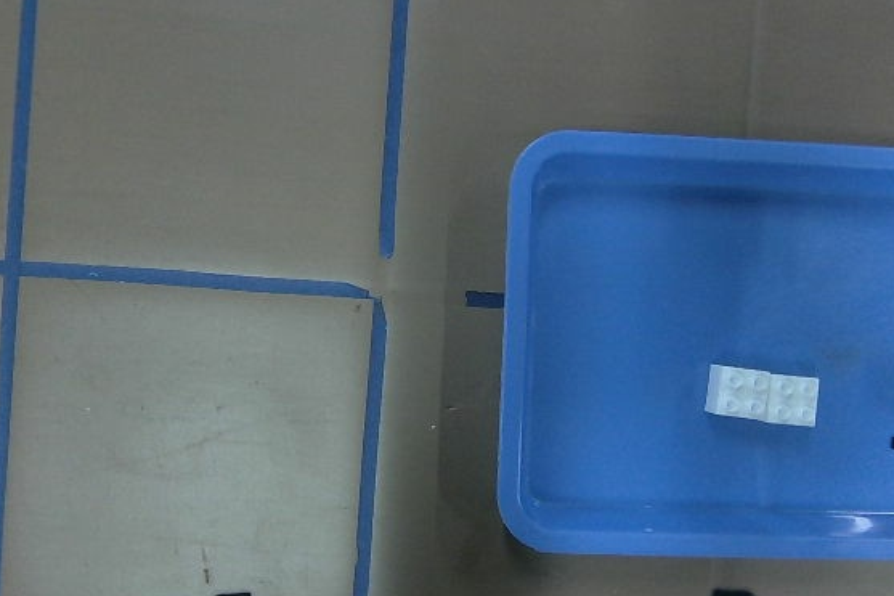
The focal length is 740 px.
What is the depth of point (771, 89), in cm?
50.9
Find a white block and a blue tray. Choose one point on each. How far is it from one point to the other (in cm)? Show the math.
White block: pixel (739, 392), depth ≈ 48.9 cm
Blue tray: pixel (668, 257), depth ≈ 50.6 cm
Offset in the image plane ≈ 9.9 cm
Depth offset = 50.6 − 48.9 = 1.7 cm
Distance = √(offset in the image plane² + depth offset²) = √(9.9² + 1.7²) = 10.0 cm
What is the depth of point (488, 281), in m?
0.504
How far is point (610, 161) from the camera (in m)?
0.484
